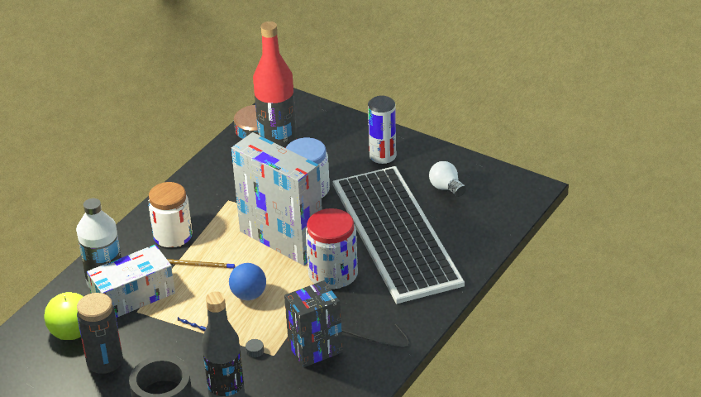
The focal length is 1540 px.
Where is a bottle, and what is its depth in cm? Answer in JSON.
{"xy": [221, 351], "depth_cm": 245.5}
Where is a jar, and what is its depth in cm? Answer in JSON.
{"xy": [99, 333], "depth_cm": 255.5}
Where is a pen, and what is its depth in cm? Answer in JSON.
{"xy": [201, 264], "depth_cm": 282.0}
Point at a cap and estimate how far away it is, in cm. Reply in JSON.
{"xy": [255, 348], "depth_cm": 263.5}
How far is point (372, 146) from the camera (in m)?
3.02
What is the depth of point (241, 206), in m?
2.85
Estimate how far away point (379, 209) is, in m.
2.91
